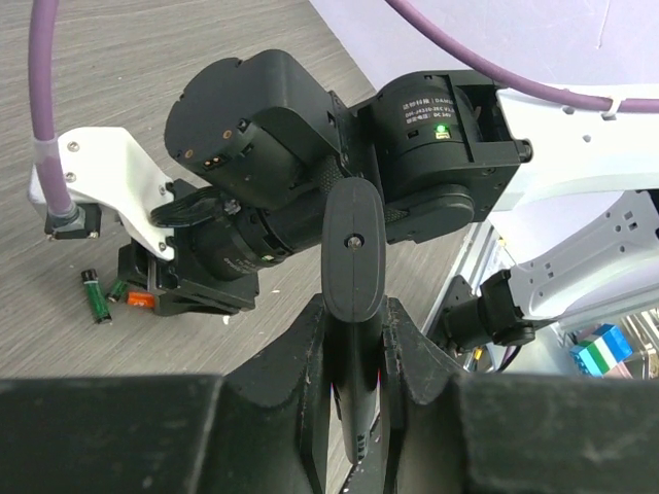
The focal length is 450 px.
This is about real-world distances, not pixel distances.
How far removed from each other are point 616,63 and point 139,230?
69.7cm

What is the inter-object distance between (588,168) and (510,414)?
0.246m

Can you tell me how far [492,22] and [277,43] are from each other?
1.086 feet

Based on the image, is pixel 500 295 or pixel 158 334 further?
pixel 500 295

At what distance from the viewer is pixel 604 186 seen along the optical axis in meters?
0.254

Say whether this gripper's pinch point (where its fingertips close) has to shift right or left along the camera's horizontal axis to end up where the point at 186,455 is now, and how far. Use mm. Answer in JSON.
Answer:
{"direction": "left", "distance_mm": 18}

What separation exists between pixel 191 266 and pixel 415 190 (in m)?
0.146

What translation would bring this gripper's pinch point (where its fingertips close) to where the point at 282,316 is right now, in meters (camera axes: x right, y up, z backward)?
(-0.054, -0.052, -0.309)

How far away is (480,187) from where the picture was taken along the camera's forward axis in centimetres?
22.5

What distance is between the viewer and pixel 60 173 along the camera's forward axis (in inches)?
8.35

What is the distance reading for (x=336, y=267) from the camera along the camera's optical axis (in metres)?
0.092

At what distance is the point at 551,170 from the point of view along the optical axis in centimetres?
22.6

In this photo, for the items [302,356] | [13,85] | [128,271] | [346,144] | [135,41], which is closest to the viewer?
[302,356]

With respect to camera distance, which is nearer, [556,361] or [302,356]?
[302,356]

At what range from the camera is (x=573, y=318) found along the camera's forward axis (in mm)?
797

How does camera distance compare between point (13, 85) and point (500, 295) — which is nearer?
point (13, 85)

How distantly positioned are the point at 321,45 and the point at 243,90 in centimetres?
58.7

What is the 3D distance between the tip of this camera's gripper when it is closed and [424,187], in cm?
9.4

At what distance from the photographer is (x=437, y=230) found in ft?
0.781

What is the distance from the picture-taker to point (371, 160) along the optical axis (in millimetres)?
240

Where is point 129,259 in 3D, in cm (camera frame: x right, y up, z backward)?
(-11.8, -0.8, -27.1)

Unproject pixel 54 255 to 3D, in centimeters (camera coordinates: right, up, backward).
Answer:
(-20.8, -0.7, -34.9)

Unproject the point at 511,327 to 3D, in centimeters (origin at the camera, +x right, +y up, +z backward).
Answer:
(21.9, -9.7, -51.9)

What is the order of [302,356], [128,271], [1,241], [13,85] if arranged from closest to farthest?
1. [302,356]
2. [128,271]
3. [1,241]
4. [13,85]

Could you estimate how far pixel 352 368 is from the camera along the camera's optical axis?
10.1 centimetres

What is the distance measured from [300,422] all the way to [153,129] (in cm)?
44.7

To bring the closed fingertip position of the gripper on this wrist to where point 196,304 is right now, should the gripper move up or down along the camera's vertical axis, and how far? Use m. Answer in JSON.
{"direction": "down", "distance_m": 0.025}
